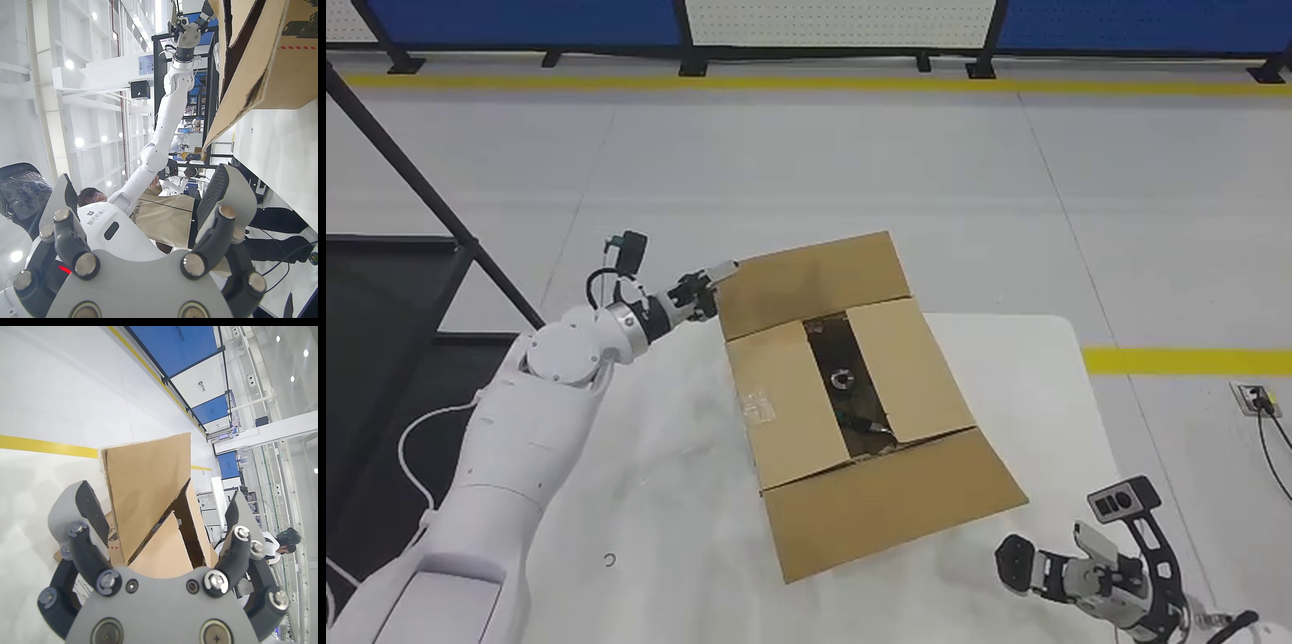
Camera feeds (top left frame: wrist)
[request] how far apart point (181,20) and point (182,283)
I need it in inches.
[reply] My estimate is 22.1 inches.
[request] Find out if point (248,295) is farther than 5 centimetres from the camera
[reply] yes
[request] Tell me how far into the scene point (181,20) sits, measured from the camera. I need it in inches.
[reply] Estimated at 15.6 inches.
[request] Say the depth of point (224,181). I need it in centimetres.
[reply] That's 9.2 centimetres.
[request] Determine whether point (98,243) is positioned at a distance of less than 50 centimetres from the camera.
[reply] yes
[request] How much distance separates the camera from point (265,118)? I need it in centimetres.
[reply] Maybe 44.6 centimetres.
